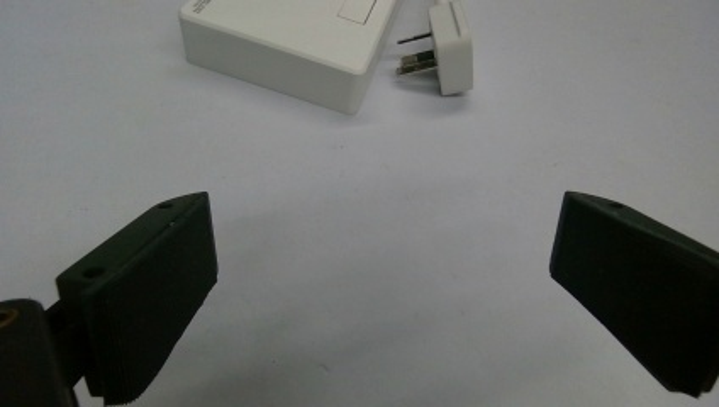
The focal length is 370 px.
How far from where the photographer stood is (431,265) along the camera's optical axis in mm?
139

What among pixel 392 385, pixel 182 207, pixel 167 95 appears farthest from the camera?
pixel 167 95

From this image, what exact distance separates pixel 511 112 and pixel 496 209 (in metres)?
0.065

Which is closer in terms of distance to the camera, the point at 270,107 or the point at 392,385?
the point at 392,385

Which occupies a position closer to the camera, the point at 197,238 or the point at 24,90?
the point at 197,238

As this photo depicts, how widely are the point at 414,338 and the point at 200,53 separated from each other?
0.498ft

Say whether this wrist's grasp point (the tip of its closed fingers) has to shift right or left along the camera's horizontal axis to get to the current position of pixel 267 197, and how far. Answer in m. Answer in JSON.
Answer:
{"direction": "left", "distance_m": 0.046}

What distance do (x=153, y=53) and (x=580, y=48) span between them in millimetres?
254

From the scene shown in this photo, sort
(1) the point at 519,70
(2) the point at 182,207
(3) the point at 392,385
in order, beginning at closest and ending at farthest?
(2) the point at 182,207 < (3) the point at 392,385 < (1) the point at 519,70

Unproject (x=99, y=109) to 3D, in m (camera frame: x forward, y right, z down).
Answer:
(0.151, -0.108, -0.039)

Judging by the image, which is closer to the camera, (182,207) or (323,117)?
(182,207)

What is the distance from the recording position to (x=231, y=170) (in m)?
0.146

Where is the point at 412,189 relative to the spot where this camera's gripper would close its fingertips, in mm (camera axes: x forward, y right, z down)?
(45, 13, -8)

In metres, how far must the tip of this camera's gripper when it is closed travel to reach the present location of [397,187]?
0.045

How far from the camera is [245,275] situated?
12.5 centimetres

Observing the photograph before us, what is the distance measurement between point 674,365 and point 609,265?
2.1 centimetres

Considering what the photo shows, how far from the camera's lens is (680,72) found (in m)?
0.246

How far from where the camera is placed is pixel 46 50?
16.3cm

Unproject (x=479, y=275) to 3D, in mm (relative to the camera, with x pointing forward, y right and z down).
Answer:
(140, 45, 27)

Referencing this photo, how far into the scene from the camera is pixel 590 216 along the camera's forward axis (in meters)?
0.084

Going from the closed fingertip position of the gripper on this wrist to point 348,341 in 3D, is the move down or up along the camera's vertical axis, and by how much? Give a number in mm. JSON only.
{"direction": "down", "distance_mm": 43}

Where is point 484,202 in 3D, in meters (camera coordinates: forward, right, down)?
(0.159, 0.054, -0.001)

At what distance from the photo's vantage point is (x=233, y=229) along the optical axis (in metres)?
0.133

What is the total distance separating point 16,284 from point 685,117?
12.92 inches

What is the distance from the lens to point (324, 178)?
151mm

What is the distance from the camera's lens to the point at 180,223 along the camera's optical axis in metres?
0.077

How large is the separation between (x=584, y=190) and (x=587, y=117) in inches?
2.14
